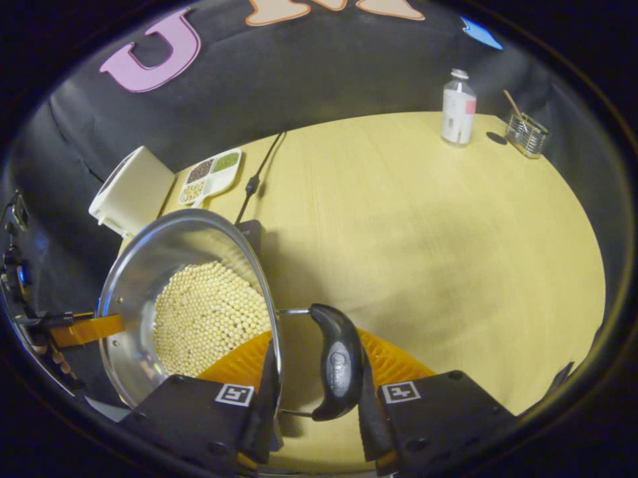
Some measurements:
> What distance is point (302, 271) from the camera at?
I'd say 26.4 centimeters.
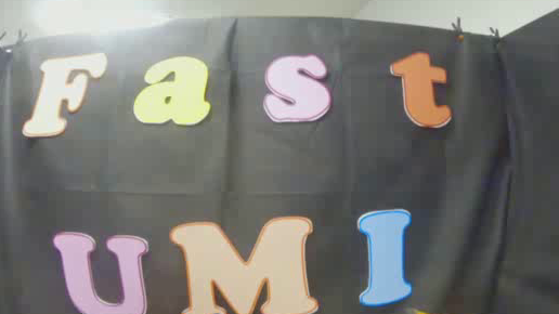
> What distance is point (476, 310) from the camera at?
I'd say 87.4 centimeters.
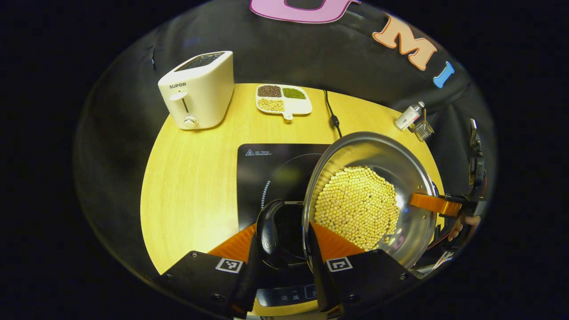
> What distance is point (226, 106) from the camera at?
I'd say 29.9 centimeters.
